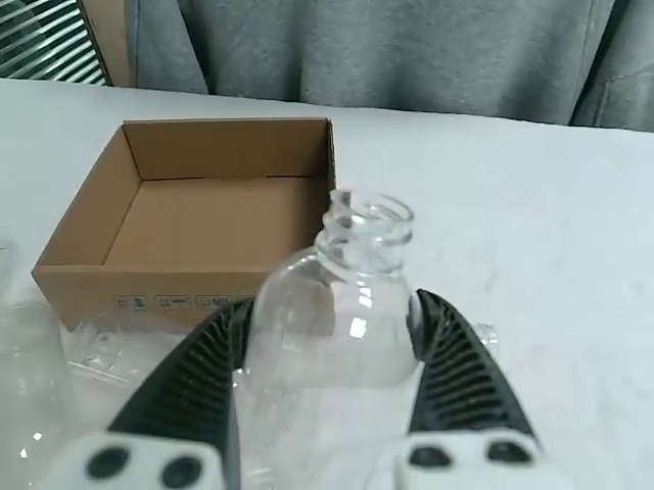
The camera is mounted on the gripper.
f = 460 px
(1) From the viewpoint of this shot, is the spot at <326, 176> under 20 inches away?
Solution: Yes.
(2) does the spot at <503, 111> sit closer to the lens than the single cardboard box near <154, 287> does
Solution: No.
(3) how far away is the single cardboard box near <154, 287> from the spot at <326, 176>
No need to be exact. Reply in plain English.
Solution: It comes to 7 inches.
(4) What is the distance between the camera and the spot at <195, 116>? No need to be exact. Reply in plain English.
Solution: About 18 inches from the camera.
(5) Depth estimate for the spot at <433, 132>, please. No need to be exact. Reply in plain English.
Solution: The camera is 17 inches from the spot at <433, 132>.
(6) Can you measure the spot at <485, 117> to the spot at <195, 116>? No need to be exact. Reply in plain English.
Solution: Best guess: 11 inches.
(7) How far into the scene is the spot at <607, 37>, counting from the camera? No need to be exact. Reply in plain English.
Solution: Maybe 16 inches.
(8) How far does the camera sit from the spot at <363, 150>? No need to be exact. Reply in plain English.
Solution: It's about 16 inches away.
